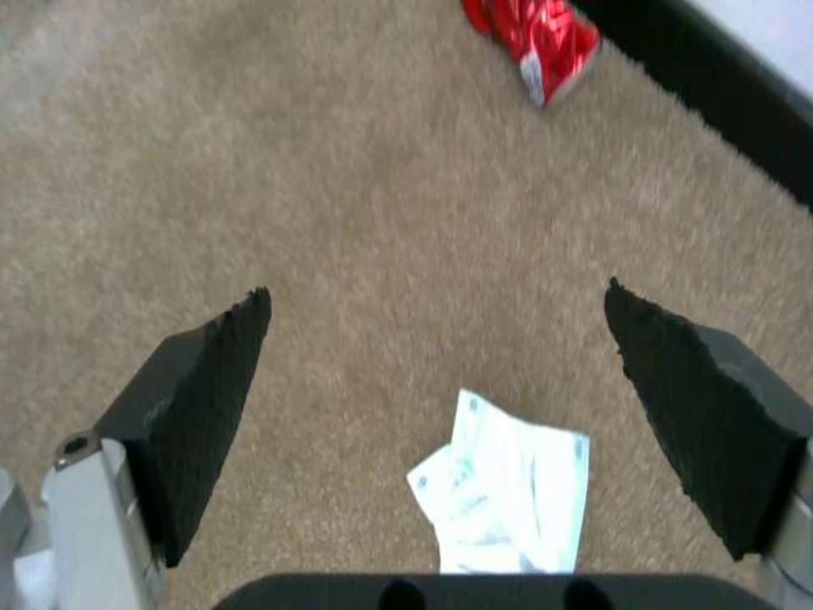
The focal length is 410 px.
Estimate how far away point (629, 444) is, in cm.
28.1
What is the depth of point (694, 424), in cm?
9.0
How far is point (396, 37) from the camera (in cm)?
37.1
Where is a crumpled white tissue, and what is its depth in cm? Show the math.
Position in the image: (505, 496)
Edge pixels: (408, 474), (585, 501)
Size in the image = √((585 - 408)² + (501 - 474)²) = 179 px
True size ≈ 11.0 cm
Distance from the camera = focal length · true size / size in the image = 410 · 11.0 / 179 = 25.2 cm
